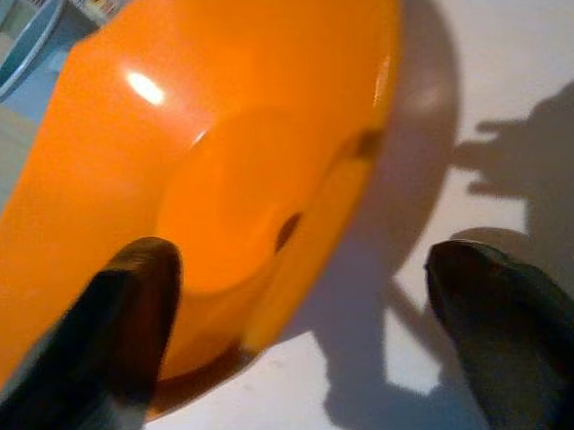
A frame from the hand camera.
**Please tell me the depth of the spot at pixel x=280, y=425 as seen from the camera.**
11.7 centimeters

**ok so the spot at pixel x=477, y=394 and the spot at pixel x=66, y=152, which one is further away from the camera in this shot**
The spot at pixel x=66, y=152

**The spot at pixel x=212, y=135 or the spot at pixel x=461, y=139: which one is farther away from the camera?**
The spot at pixel x=212, y=135

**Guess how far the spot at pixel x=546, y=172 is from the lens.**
10.6 centimeters

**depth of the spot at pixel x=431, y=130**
13.0 centimeters

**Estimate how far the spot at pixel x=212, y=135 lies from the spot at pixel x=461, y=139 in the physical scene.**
12.3 centimeters

